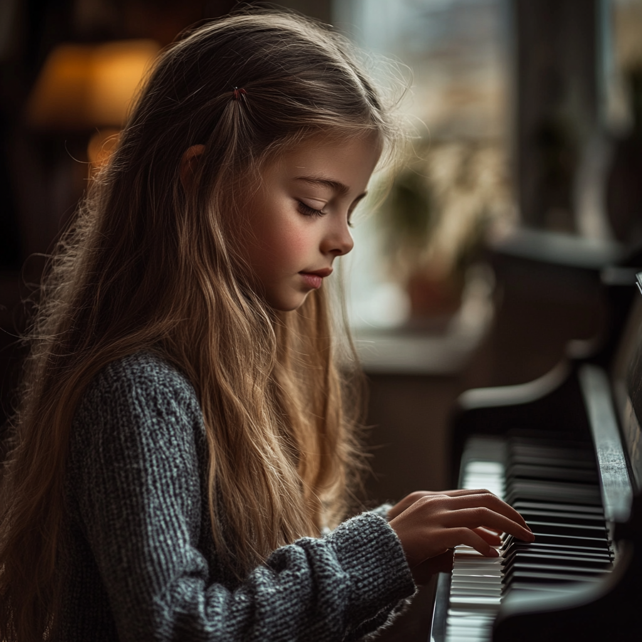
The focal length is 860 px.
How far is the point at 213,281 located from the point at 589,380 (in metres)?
0.88

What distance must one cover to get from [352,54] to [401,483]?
82.1 inches

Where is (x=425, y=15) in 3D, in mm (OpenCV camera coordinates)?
(414, -1211, 3391)

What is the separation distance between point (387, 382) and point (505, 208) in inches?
32.7

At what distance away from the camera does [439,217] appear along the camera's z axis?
3354 millimetres

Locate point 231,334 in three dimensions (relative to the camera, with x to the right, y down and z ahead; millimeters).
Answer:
(-107, 16, 1021)

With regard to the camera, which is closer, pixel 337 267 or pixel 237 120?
pixel 237 120

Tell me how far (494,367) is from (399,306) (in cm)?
78

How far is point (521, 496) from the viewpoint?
1.21 metres

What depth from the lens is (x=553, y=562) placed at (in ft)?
3.09

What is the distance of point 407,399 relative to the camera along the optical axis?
3.13 metres

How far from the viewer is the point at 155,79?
1113 millimetres

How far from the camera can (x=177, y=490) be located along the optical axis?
33.7 inches

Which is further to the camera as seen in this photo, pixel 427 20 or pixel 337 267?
pixel 427 20

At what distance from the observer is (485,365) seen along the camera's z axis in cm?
294

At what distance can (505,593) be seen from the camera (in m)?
0.91

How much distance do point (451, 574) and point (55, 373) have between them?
0.53 metres

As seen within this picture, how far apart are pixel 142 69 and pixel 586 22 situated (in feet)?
5.26

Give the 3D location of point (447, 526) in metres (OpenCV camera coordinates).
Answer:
(0.14, 0.23, 0.95)

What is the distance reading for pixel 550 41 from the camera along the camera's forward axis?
3.14 metres

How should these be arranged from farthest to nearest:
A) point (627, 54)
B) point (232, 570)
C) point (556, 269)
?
1. point (627, 54)
2. point (556, 269)
3. point (232, 570)

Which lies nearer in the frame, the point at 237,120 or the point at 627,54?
the point at 237,120

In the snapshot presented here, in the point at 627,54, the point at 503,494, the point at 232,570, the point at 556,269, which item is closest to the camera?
the point at 232,570
